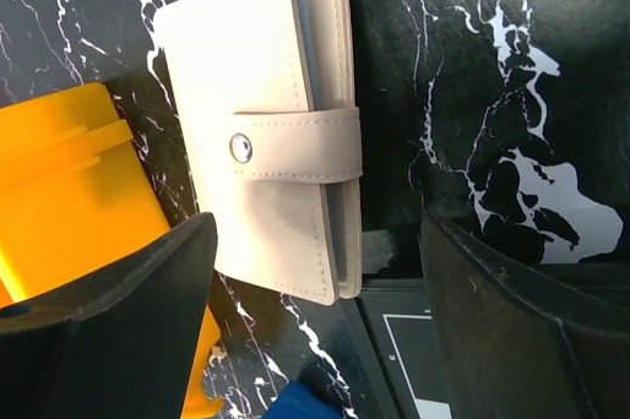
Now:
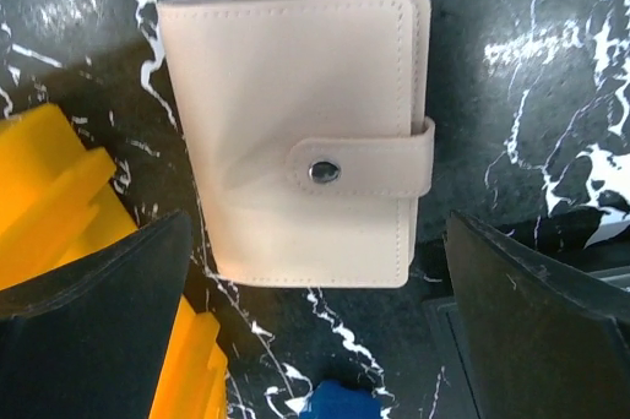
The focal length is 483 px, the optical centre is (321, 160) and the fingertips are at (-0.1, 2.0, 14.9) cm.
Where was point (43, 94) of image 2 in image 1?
[98, 76]
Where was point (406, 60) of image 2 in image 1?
[292, 35]
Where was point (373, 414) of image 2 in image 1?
out of view
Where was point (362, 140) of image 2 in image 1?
[266, 116]
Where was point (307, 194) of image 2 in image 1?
[235, 173]
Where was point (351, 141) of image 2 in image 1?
[258, 117]
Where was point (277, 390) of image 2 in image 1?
[263, 382]
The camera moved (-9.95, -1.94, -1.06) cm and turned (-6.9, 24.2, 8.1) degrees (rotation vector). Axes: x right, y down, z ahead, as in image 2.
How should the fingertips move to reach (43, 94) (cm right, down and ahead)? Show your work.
In image 1: (98, 76)
Lens distortion: small
Corrected for the turn = (98, 76) rotated by (6.9, -24.2, -8.1) degrees = (-271, 33)
Parallax in x = -271 − 43 = -314 px
Pixels from centre = -271 − 321 = -592 px
Depth = (focal length × move right − pixels from centre × move ahead) ÷ parallax = (483 × (-9.95) − (-592) × (-1.06)) ÷ (-314) = (-4805.85 − 627.52) ÷ (-314) = -5433.37 ÷ (-314) = 17.3 cm
Right of the camera = (x − centre x) × depth ÷ focal length = (43 − 321) × 17.3 ÷ 483 = -10.0 cm
Down from the camera = (y − centre y) × depth ÷ focal length = (94 − 160) × 17.3 ÷ 483 = -2.4 cm
Offset = (right, down, depth) − fingertips = (-10.0, -2.4, 17.3) − (-0.1, 2.0, 14.9) = (-9.9, -4.4, 2.4) cm
Between the fingers? no
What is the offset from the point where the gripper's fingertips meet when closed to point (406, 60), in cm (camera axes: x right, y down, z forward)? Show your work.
In image 1: (292, 35)
Lens distortion: small
Corrected for the turn = (292, 35) rotated by (6.9, -24.2, -8.1) degrees = (35, -30)
Parallax in x = 35 − 406 = -371 px
Pixels from centre = 35 − 321 = -286 px
Depth = (focal length × move right − pixels from centre × move ahead) ÷ parallax = (483 × (-9.95) − (-286) × (-1.06)) ÷ (-371) = (-4805.85 − 303.16) ÷ (-371) = -5109.01 ÷ (-371) = 13.8 cm
Right of the camera = (x − centre x) × depth ÷ focal length = (406 − 321) × 13.8 ÷ 483 = 2.4 cm
Down from the camera = (y − centre y) × depth ÷ focal length = (60 − 160) × 13.8 ÷ 483 = -2.9 cm
Offset = (right, down, depth) − fingertips = (2.4, -2.9, 13.8) − (-0.1, 2.0, 14.9) = (2.5, -4.9, -1.1) cm
Between the fingers? no
